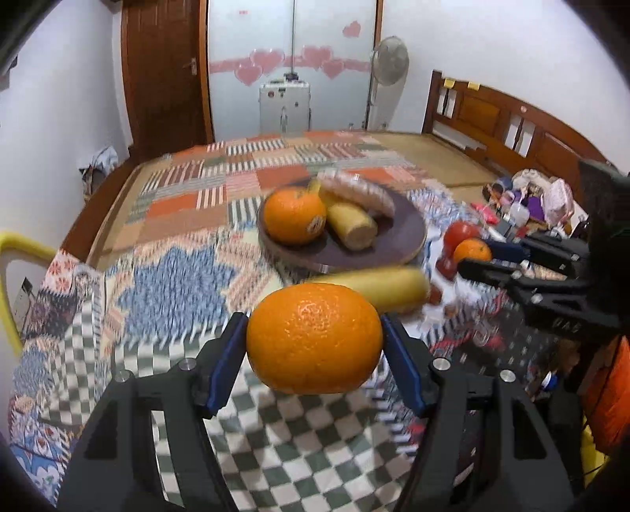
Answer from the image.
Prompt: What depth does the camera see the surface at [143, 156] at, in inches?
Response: The depth is 79.4 inches.

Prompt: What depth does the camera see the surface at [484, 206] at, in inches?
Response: The depth is 29.7 inches.

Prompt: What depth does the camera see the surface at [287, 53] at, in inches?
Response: The depth is 57.8 inches.

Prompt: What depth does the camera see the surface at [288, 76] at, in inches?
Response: The depth is 56.8 inches.

